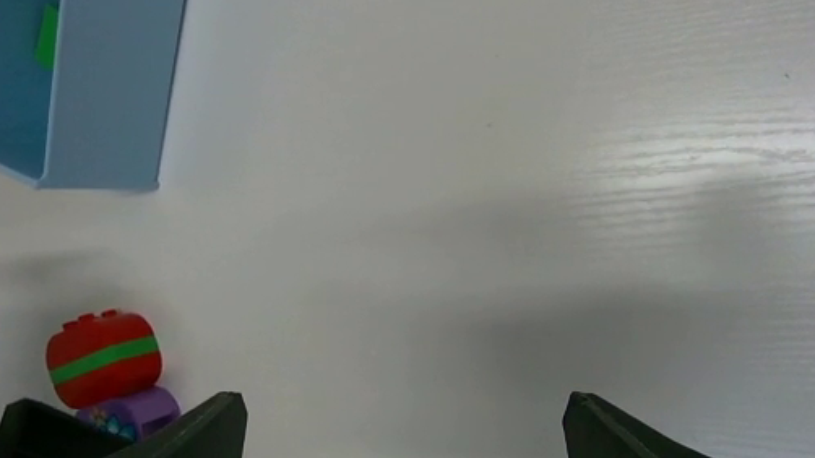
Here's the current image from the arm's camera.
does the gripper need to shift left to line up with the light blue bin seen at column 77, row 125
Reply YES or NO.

YES.

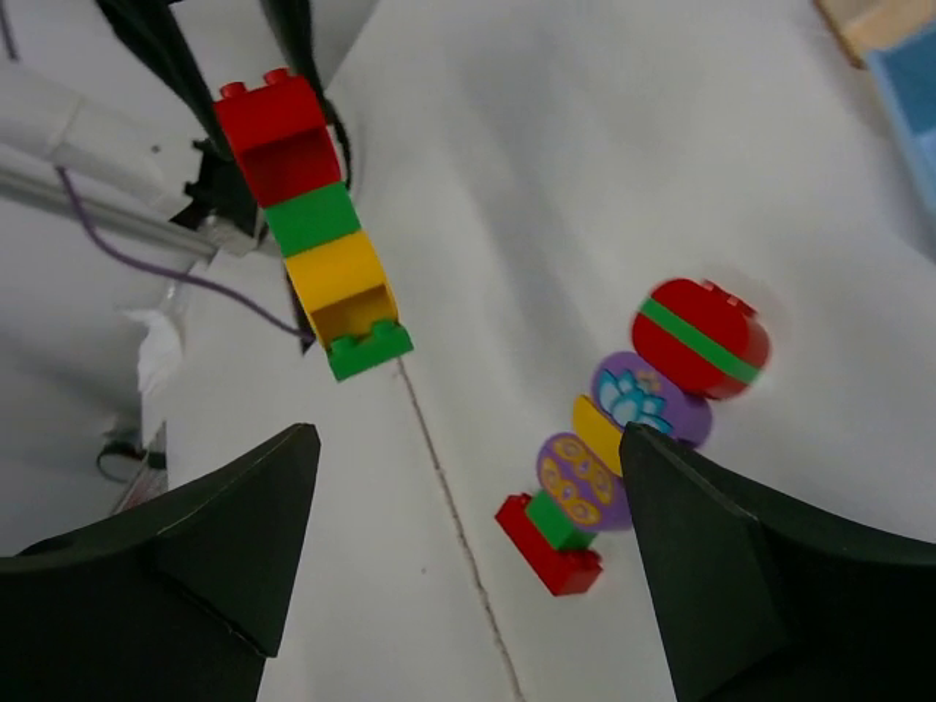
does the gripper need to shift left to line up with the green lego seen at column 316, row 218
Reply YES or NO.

YES.

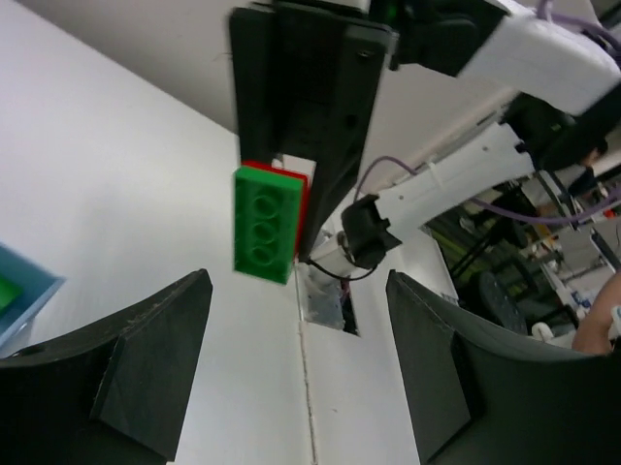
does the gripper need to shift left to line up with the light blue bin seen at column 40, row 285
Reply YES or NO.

YES.

